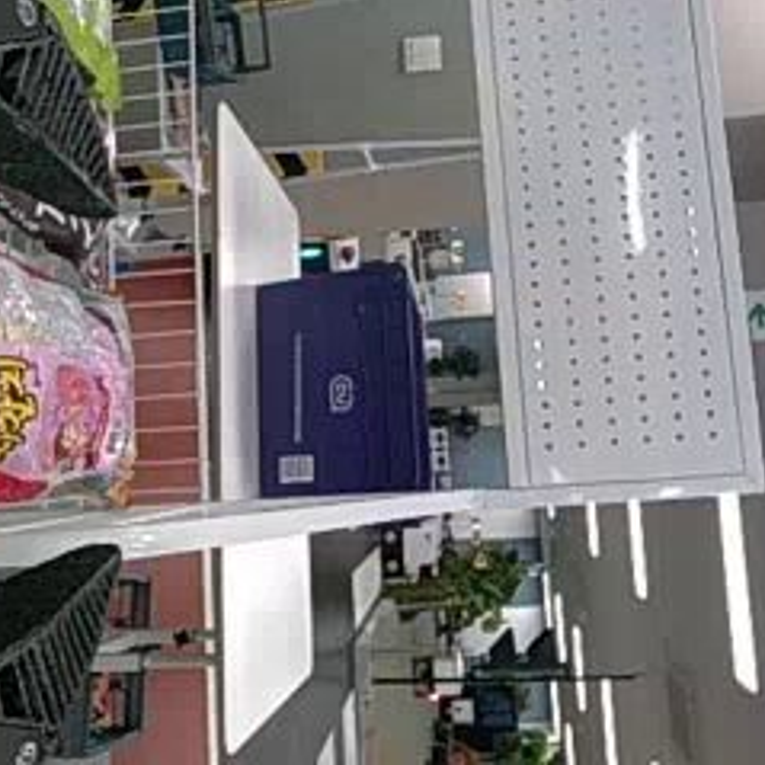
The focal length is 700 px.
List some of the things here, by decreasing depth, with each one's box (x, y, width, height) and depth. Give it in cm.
- white table: [214, 106, 100, 646], 140.2 cm
- dark blue box: [256, 266, 176, 230], 139.0 cm

